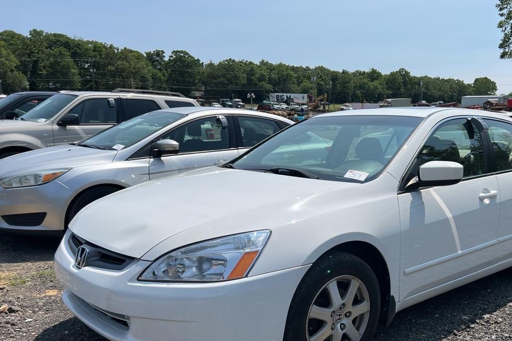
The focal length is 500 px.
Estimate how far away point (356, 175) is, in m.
3.350
